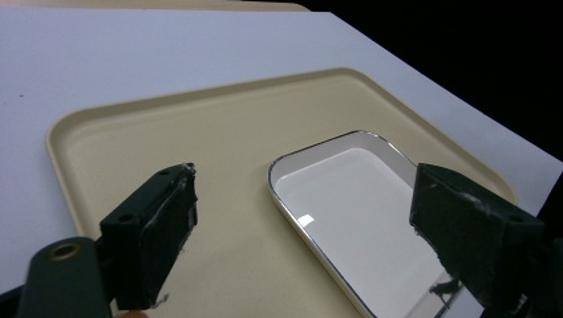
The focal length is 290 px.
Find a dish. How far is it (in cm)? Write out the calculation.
Position in the image: (359, 199)
Endpoints: (315, 145), (426, 290)
Span in pixels = sqrt((426 - 315)^2 + (290 - 145)^2) = 183 px
Real span: about 14.7 cm
Depth = focal length * real span / span in pixels = 290 * 14.7 / 183 = 23.3 cm
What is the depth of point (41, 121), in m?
0.22
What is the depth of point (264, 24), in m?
0.47
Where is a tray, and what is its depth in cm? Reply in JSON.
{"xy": [219, 125], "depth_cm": 26.9}
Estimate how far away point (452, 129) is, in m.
0.39
